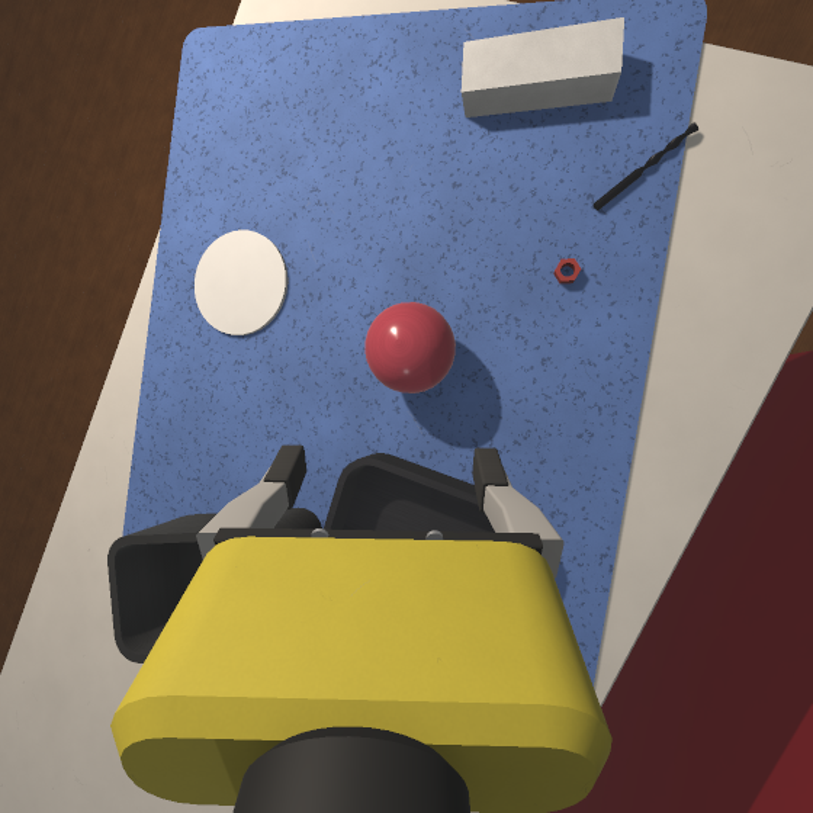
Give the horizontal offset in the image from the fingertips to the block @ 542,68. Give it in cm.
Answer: right: 9.8 centimeters
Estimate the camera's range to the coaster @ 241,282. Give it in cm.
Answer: 38.1 centimeters
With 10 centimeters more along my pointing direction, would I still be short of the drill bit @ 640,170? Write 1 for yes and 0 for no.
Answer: 1
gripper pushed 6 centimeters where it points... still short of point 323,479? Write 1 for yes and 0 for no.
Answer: 1
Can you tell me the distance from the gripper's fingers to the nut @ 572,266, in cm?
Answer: 22.2 centimeters
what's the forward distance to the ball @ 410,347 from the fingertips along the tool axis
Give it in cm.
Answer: 11.3 centimeters
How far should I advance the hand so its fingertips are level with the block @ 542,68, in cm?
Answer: 21.7 centimeters
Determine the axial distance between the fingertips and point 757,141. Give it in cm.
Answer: 19.2 centimeters
